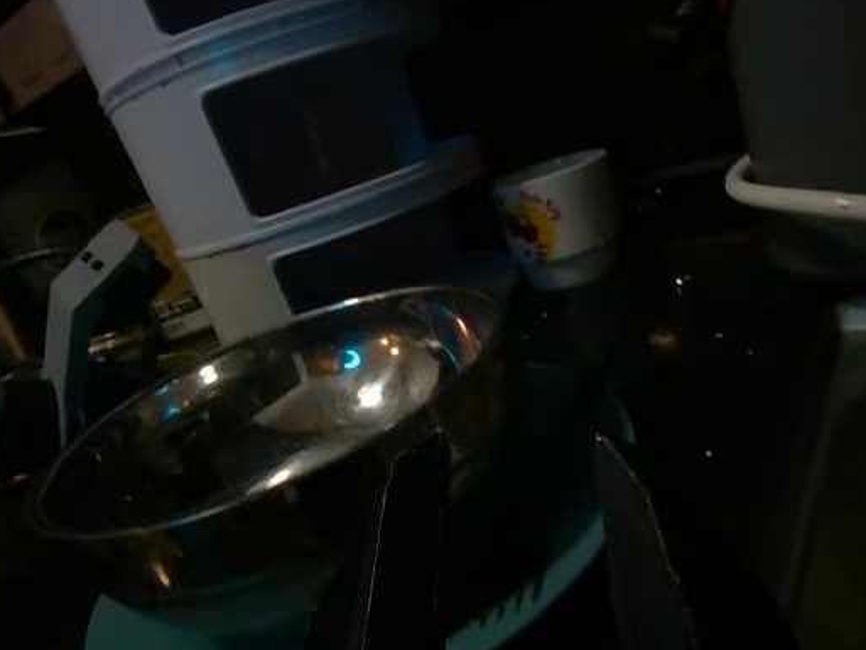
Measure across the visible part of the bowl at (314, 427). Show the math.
Physical span ≈ 14.7 cm
Edges: (110, 595), (479, 293)
Span in pixels = sqrt((479 - 110)^2 + (595 - 293)^2) = 477 px
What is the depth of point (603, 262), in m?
0.49
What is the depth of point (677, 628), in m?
0.07
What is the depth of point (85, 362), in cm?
39.4
